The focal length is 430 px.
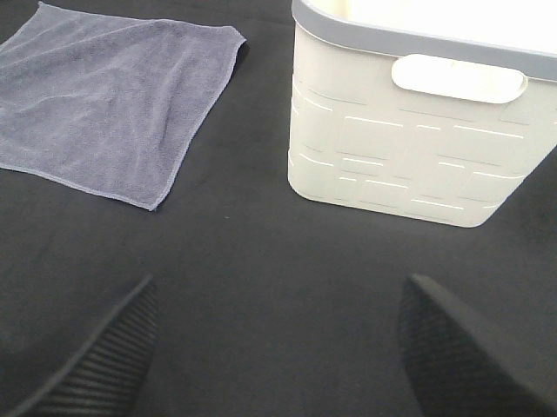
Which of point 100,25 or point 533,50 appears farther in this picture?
point 100,25

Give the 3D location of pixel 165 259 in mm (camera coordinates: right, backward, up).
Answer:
(-88, -342, -52)

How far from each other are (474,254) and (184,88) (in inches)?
14.10

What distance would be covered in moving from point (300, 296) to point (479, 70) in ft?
0.654

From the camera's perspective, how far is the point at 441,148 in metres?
0.317

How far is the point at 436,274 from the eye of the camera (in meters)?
0.373

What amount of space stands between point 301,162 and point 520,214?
0.240m

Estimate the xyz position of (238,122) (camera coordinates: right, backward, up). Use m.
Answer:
(-0.045, -0.483, 0.080)

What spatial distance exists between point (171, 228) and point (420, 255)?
217 mm

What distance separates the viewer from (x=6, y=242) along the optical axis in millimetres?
331

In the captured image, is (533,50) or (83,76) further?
(83,76)

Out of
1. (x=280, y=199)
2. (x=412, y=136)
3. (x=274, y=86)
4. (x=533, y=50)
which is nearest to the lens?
(x=533, y=50)

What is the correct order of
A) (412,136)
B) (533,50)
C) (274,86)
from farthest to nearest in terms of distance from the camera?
(274,86) → (412,136) → (533,50)

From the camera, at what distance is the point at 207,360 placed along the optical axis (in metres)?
0.291

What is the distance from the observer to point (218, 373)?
0.940 ft

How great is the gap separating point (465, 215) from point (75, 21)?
0.537 metres

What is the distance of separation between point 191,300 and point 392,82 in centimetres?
20.6

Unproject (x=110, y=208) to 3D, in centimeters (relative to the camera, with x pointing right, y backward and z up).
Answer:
(-14.2, -37.0, -1.2)

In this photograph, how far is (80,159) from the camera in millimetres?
406

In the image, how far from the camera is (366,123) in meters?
0.309

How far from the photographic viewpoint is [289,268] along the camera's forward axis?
1.165 feet

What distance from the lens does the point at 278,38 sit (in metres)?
0.640

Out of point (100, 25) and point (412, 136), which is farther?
point (100, 25)
